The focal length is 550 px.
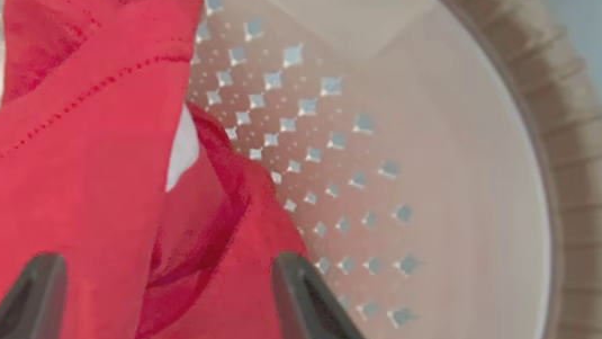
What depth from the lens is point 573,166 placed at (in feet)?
0.328

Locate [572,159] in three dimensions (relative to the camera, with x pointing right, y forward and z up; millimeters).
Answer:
(43, 100, 1)

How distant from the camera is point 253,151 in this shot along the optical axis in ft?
0.588

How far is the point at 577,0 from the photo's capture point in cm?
31.5

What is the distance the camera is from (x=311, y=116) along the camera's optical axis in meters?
0.149

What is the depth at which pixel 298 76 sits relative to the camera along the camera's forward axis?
0.141 meters

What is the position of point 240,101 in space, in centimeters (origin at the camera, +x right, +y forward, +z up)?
(-1.8, 16.3, 2.0)

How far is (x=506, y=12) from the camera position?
10.0cm

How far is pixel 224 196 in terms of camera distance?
17.2 centimetres

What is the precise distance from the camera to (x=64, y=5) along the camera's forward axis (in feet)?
0.447

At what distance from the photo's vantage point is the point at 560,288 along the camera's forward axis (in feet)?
0.330

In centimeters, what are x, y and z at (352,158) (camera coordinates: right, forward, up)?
(1.2, 14.5, 0.3)
